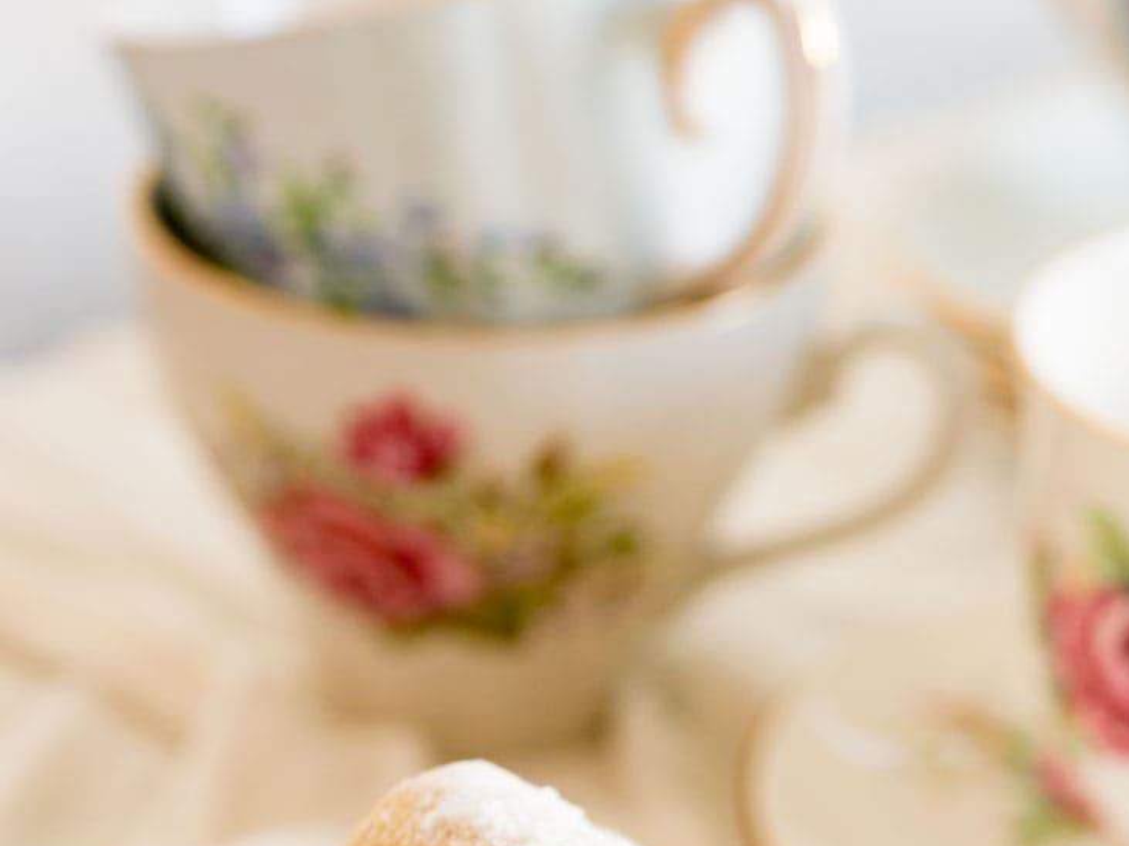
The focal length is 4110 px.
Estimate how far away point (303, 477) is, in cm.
51.2
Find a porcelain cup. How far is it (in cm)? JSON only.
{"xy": [504, 474], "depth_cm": 50.9}
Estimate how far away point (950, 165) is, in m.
0.640
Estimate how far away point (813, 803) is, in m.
0.508
